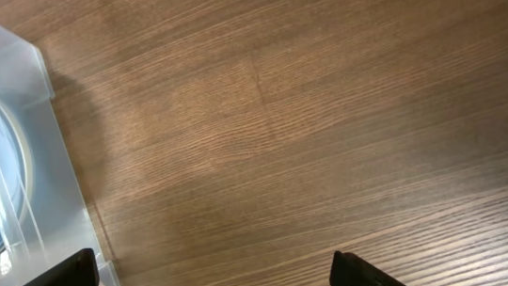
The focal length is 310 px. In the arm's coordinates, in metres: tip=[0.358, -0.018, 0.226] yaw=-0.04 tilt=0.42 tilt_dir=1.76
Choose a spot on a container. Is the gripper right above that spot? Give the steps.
Container: pixel (8, 224)
Spot straight below the gripper: (245, 179)
Error right in the image ≈ -0.173 m
Error up in the image ≈ -0.023 m
Image right, in the arm's axes = (cos(yaw), sin(yaw)) = (cos(-0.04), sin(-0.04)) = (0.999, -0.040)
Image up, in the arm's axes = (-sin(yaw), cos(yaw)) = (0.040, 0.999)
Move = error right × image right + error up × image up = -0.173 × (0.999, -0.040) + (-0.023) × (0.040, 0.999) = (-0.174, -0.016) m
Goal = tip + move = (0.358, -0.018) + (-0.174, -0.016) = (0.184, -0.034) m
Distance to move = √((-0.174)² + (-0.016)²) = 0.175 m
Lined up (within 0.02 m)? 0.175 ≥ 0.02, so no
